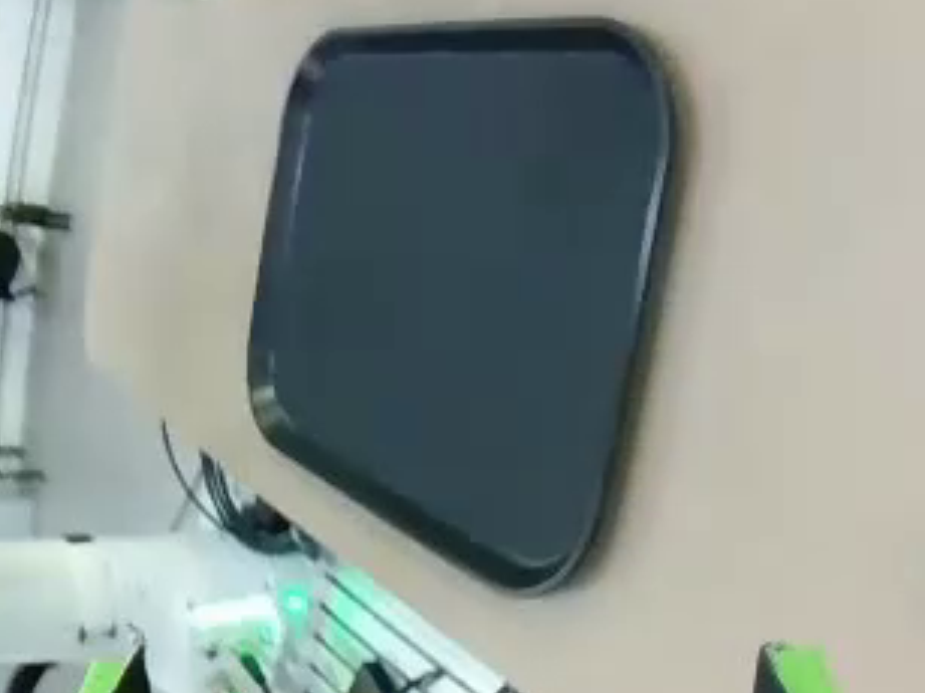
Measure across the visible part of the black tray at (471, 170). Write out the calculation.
Actual size ≈ 26.6 cm
Edges: (413, 535), (499, 24)
Apparent size = √((499 - 413)² + (535 - 24)²) = 518 px
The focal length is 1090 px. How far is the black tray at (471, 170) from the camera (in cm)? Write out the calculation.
Depth = focal length × actual size / apparent size = 1090 × 26.6 / 518 = 56.0 cm
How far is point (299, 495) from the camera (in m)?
0.686
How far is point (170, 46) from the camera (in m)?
0.907
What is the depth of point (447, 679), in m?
0.796
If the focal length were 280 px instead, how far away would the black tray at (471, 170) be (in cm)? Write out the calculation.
Depth = focal length × actual size / apparent size = 280 × 26.6 / 518 = 14.4 cm
